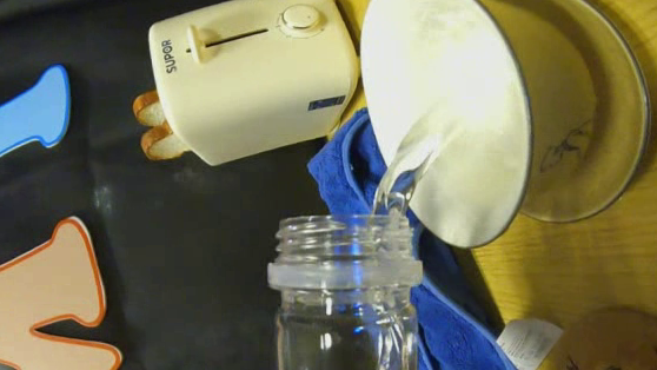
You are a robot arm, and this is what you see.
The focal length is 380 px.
### For this image, determine the depth of pixel 356,55. Roughly is fine.
approximately 33cm

### Pixel 306,232 or pixel 445,265: which one is farther away from the camera?
pixel 445,265

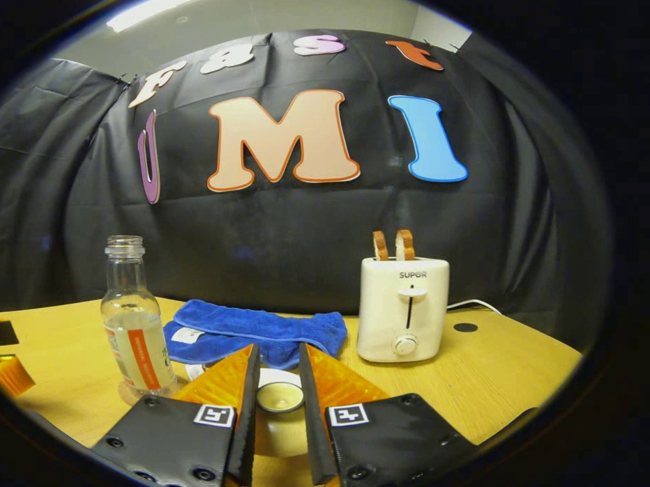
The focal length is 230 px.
### For this image, determine the depth of pixel 359,352. Roughly is fine.
approximately 30cm

### Pixel 386,280 or pixel 203,212: which one is farther away from the camera?
pixel 203,212

